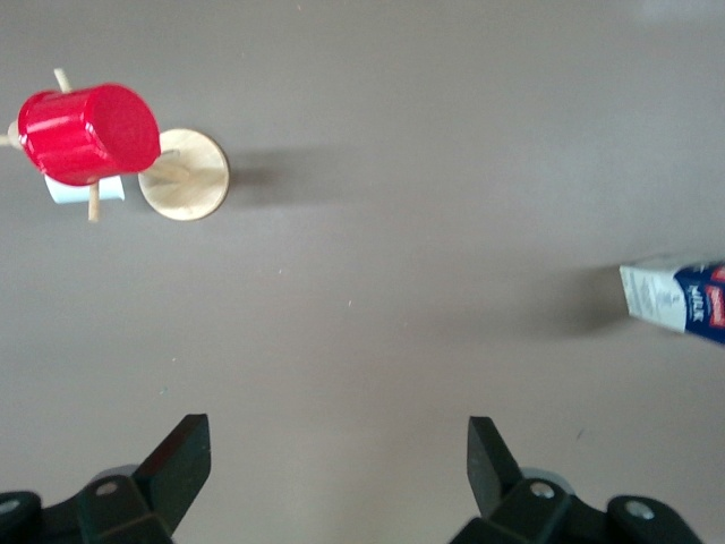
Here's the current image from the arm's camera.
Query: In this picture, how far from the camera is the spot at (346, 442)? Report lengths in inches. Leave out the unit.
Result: 26
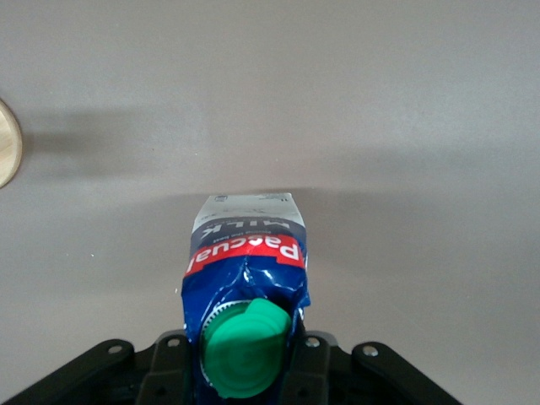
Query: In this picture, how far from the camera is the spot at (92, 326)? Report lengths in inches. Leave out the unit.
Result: 16
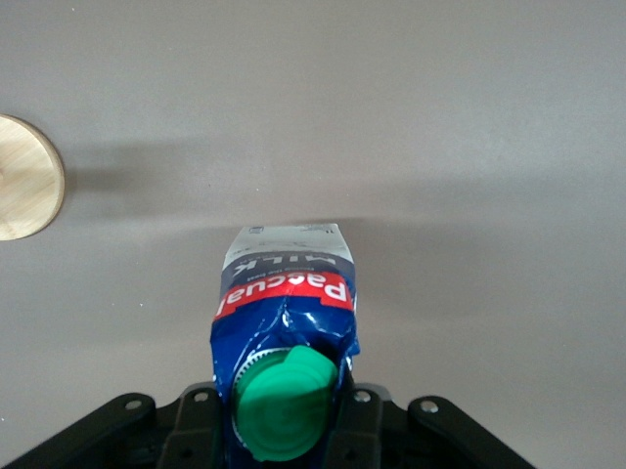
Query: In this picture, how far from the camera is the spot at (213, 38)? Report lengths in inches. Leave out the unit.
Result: 14
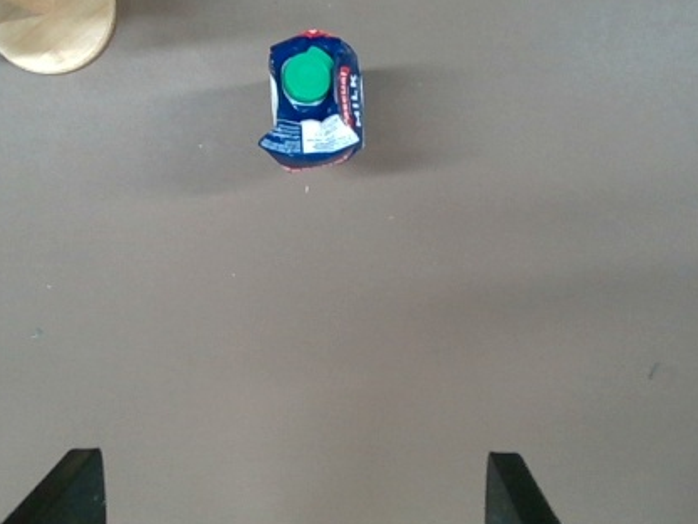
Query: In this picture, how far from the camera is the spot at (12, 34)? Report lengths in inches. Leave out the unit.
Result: 23
